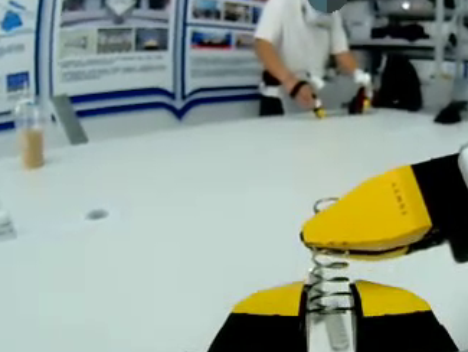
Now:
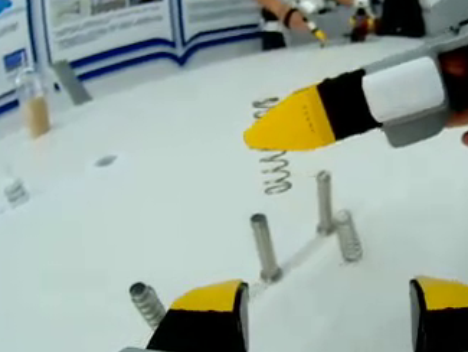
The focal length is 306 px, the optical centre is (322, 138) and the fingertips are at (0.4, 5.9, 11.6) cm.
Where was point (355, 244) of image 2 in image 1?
[343, 335]
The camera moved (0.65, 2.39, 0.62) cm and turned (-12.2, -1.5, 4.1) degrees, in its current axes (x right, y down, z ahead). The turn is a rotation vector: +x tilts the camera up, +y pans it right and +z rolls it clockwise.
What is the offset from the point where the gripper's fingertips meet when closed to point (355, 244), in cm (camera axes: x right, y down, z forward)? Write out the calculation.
Match in image 1: (343, 335)
Lens distortion: too large to triangulate
Depth ≈ 23.7 cm
Right of the camera ≈ 2.6 cm
Down from the camera ≈ 8.6 cm
From the fingertips = (right, down, depth) - fingertips = (2.6, 8.6, 23.7) - (0.4, 5.9, 11.6) = (2.2, 2.7, 12.1) cm
Between the fingers? no
